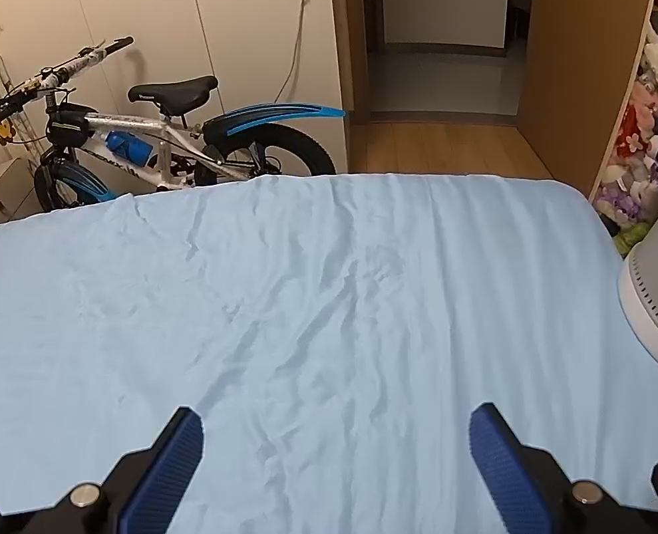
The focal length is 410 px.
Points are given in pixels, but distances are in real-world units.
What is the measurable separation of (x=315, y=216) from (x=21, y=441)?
0.586 m

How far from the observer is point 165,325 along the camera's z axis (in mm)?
544

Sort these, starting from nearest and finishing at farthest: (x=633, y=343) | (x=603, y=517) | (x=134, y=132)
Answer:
(x=603, y=517) → (x=633, y=343) → (x=134, y=132)

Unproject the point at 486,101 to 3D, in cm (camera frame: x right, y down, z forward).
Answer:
(86.9, -94.6, 203.9)

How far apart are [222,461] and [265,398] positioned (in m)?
0.091

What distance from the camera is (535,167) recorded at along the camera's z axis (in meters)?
1.569

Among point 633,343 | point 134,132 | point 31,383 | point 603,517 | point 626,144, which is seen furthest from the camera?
point 134,132

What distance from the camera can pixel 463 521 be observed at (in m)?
0.337

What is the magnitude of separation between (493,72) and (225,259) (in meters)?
2.531

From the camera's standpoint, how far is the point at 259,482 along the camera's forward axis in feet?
1.258

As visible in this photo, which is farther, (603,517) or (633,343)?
(633,343)

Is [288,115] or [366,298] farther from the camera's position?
[288,115]

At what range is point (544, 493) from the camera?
69 mm

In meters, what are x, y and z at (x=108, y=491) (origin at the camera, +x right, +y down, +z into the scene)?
(-0.051, 0.050, 0.073)

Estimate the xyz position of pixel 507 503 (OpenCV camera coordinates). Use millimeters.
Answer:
(43, 55, 78)

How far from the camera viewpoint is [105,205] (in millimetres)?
783

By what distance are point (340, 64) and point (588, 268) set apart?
3.194 feet

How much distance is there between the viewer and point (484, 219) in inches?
24.69

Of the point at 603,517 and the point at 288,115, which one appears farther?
the point at 288,115

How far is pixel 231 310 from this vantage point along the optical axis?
550 mm

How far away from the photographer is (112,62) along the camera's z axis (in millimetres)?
1111

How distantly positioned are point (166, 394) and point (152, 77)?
1.137m

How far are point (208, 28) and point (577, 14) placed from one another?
3.987 feet
